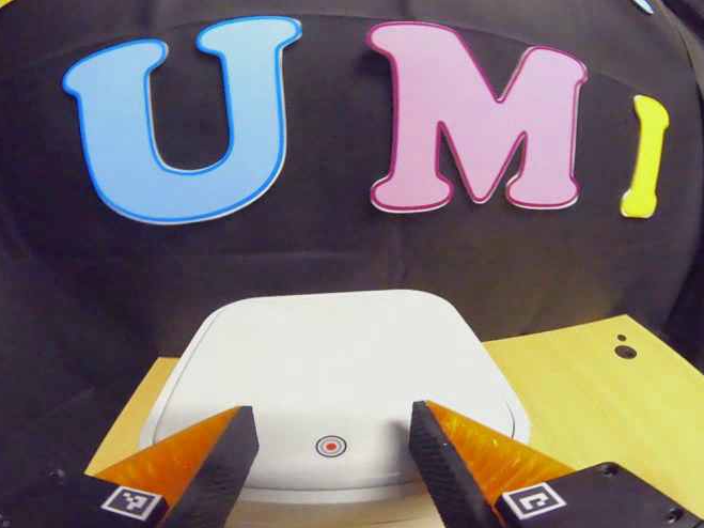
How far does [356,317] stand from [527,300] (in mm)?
458

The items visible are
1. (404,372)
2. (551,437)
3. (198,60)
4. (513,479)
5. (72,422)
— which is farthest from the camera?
(72,422)

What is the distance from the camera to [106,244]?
1.445ft

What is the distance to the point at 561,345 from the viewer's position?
2.068ft

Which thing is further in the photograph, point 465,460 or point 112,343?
point 112,343

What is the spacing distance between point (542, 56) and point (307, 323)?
1.712ft

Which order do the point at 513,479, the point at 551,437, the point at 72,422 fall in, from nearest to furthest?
1. the point at 513,479
2. the point at 551,437
3. the point at 72,422

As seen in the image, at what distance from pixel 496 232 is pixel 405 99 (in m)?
0.266

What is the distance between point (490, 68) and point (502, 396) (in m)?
0.451

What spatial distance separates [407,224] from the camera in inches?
19.09

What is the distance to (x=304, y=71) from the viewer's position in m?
0.360

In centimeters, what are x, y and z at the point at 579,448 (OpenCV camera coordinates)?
(36.4, 32.2, 37.0)

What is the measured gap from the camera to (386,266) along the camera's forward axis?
1.705 ft

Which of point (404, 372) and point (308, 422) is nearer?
point (308, 422)

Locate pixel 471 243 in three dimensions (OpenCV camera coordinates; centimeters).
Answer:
(18.7, -3.8, 51.0)

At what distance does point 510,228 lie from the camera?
50.1cm

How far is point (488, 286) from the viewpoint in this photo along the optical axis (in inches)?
22.03

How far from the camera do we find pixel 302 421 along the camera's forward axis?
16.8 cm

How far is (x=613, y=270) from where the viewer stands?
575 mm

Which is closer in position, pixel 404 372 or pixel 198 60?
pixel 404 372

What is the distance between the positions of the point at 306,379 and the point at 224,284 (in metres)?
0.349

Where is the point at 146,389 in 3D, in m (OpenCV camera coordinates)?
(-0.392, 0.272, 0.528)

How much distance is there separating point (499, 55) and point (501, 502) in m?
0.528
